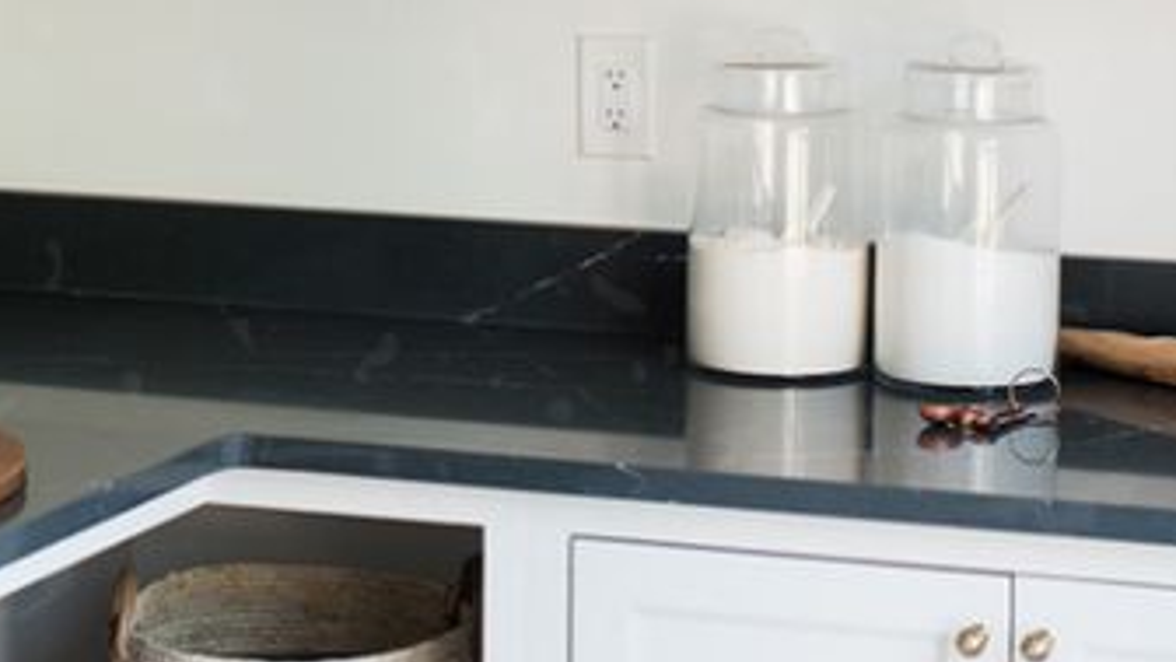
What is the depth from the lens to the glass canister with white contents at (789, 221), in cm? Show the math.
Opposite edges: (779, 56), (776, 388)
Physical size across the view ~ 29.6 cm
Size in pixels = sqrt((779 - 776)**2 + (388 - 56)**2) = 332 px
Focal length ~ 3500 px
Distance from the camera = focal length * physical size / size in pixels = 3500 * 29.6 / 332 = 312.0 cm
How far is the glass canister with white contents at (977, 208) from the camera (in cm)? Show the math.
Opposite edges: (972, 57), (963, 402)
Physical size across the view ~ 29.9 cm
Size in pixels = sqrt((972 - 963)**2 + (402 - 57)**2) = 345 px
Distance from the camera = focal length * physical size / size in pixels = 3500 * 29.9 / 345 = 303.3 cm
